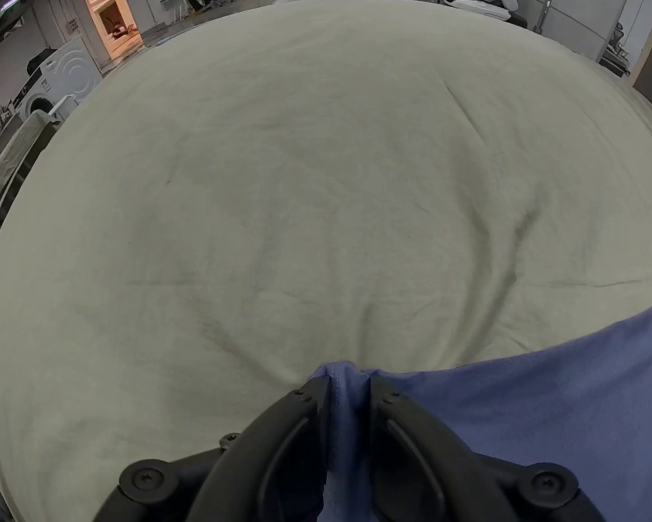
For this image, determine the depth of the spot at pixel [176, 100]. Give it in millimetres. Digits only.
225
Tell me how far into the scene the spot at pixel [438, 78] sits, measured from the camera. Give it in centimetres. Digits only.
18.8
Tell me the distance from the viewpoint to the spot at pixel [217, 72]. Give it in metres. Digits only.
0.235
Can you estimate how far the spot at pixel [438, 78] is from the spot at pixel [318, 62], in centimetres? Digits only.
12.0
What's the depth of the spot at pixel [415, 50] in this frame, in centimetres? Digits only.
21.4
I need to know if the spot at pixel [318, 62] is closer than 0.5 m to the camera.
yes
